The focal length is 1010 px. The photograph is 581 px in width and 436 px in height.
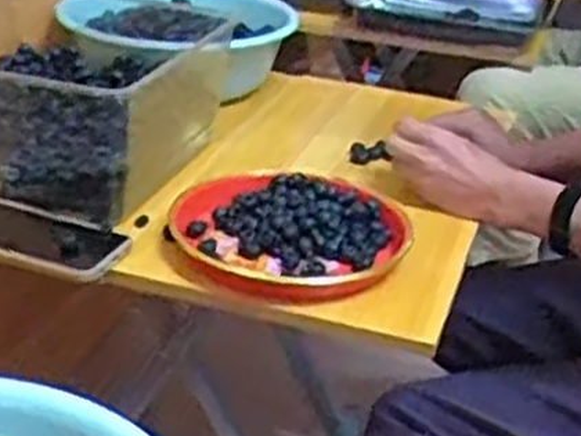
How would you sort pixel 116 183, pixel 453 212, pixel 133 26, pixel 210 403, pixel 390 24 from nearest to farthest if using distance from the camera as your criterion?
1. pixel 116 183
2. pixel 453 212
3. pixel 210 403
4. pixel 133 26
5. pixel 390 24

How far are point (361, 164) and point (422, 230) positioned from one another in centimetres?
12.4

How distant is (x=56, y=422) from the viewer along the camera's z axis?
0.57 m

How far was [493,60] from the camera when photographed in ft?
5.19

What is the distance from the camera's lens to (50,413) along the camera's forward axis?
1.870 feet

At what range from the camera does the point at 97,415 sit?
0.56 meters

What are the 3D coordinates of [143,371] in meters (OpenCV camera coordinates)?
(-0.163, 0.170, 1.120)

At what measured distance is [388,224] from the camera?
95.7 centimetres

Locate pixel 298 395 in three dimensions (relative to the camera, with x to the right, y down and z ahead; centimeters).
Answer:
(1.0, 23.8, 136.0)

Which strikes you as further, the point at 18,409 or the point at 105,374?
the point at 105,374

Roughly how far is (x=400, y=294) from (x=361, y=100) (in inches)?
10.35

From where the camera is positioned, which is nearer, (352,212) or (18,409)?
(18,409)

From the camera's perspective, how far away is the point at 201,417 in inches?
44.64

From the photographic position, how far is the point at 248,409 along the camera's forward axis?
4.559 feet

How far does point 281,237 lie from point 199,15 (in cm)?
40.5

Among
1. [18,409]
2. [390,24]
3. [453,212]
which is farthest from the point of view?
[390,24]

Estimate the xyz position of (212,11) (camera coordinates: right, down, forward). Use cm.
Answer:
(-9.4, -24.7, 121.9)

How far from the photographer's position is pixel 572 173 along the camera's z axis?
1.16 metres

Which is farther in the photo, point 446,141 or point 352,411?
point 352,411

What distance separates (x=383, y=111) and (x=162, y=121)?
280 mm

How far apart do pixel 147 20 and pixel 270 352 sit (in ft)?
1.48

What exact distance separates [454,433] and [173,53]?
0.51 metres

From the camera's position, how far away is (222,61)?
114.0 cm
